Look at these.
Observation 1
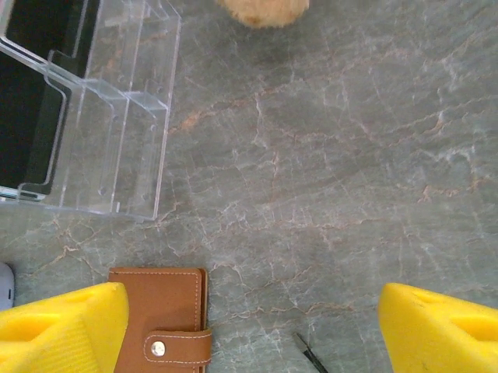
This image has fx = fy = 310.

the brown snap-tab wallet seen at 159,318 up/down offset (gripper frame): Down 10.5 cm.
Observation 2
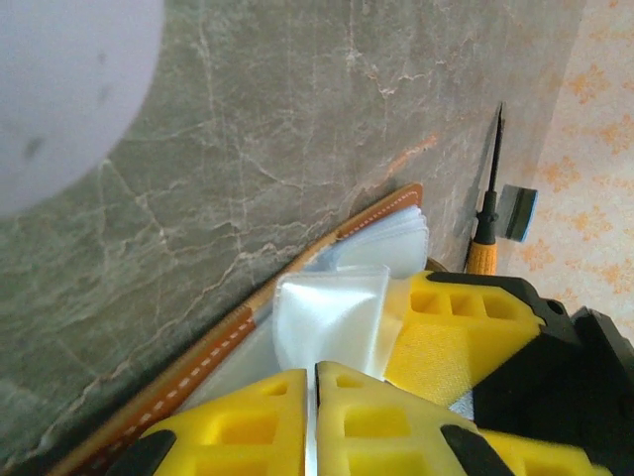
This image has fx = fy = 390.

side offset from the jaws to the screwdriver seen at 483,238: Right 13.2 cm.
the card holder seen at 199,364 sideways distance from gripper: Left 2.5 cm.
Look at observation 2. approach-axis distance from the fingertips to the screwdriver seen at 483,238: 21.0 cm.
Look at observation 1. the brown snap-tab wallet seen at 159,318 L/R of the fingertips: Left.
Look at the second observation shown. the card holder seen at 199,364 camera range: 8.3 cm.
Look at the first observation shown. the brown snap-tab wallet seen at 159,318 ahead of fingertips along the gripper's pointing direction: 8.0 cm.
